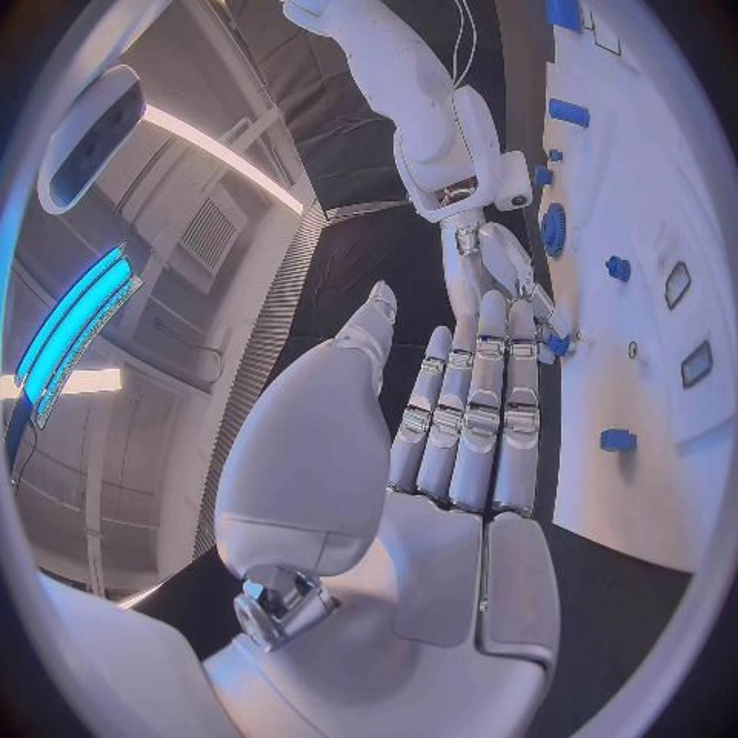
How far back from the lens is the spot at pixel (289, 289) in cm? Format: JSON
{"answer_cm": 150}
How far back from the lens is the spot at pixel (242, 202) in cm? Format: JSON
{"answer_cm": 193}
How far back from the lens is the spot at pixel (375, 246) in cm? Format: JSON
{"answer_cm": 110}
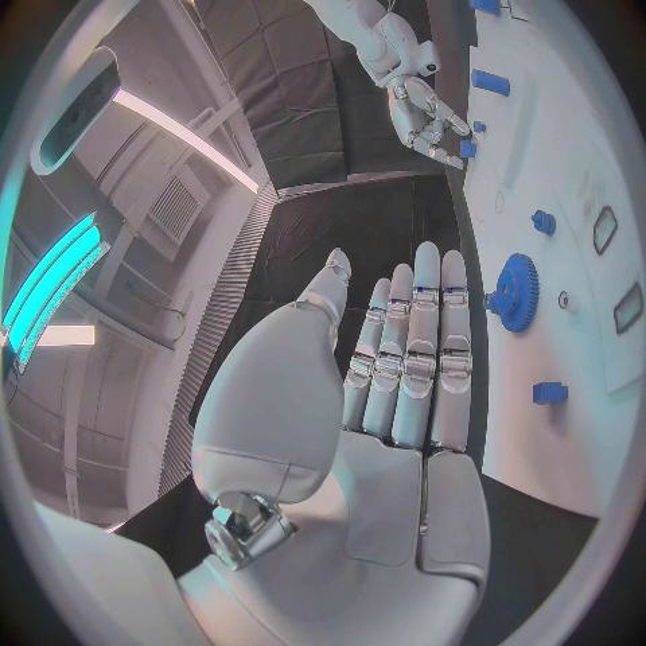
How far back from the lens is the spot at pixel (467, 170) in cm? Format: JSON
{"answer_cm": 22}
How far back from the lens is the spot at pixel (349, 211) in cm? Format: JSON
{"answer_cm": 102}
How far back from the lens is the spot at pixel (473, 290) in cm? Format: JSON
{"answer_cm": 23}
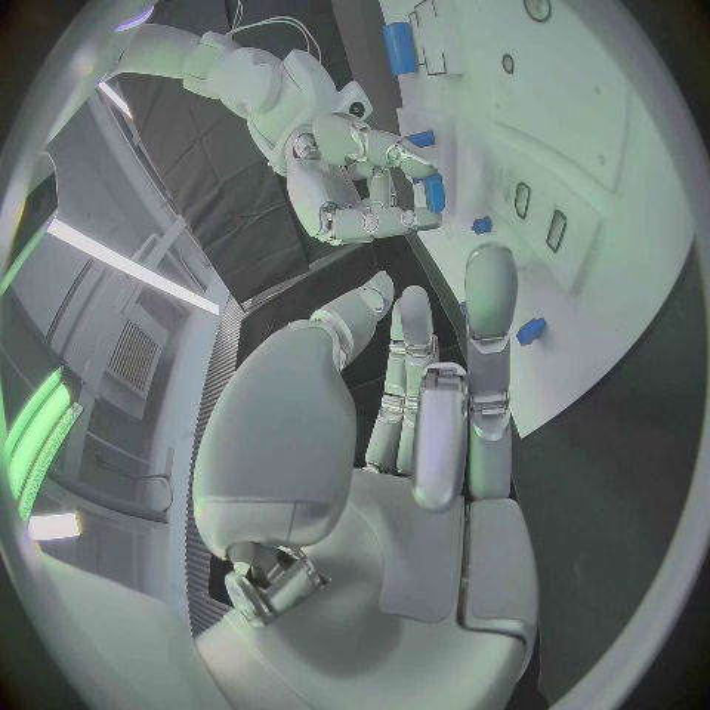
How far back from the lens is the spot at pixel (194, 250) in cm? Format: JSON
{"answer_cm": 202}
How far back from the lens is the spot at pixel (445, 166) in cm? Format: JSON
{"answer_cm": 19}
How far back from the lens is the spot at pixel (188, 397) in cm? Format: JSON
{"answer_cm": 156}
